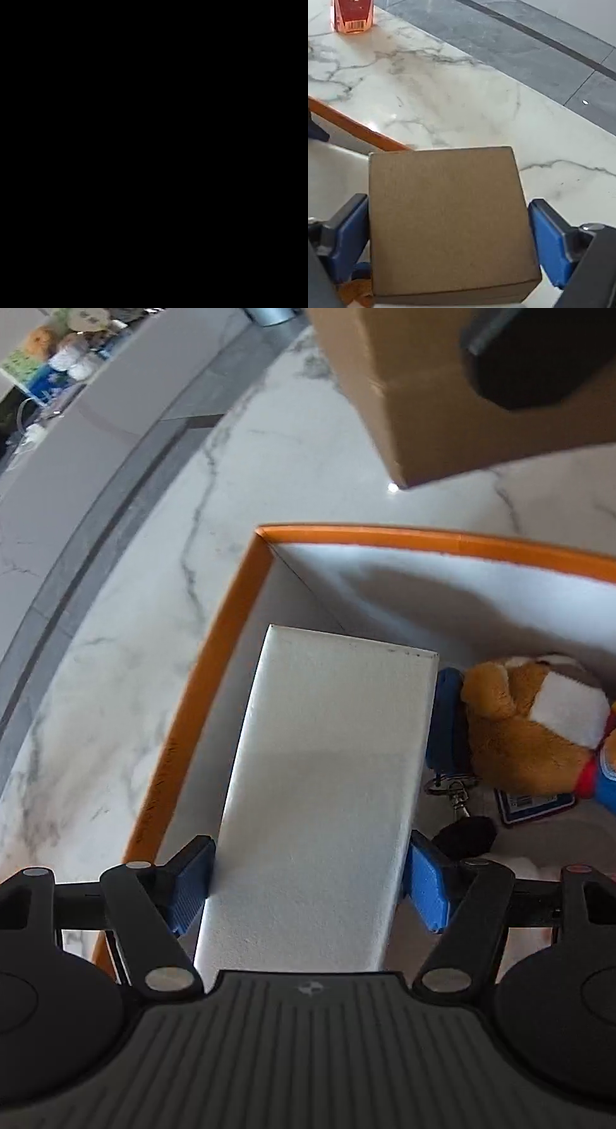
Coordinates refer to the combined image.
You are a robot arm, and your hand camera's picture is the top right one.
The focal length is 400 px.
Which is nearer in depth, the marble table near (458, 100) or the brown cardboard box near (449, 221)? The brown cardboard box
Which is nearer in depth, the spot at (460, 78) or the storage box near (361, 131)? The storage box near (361, 131)
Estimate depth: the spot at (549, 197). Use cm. 45.4 cm
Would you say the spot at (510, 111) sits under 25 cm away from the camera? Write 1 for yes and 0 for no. 0
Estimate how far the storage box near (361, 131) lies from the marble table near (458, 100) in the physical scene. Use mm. 241 mm
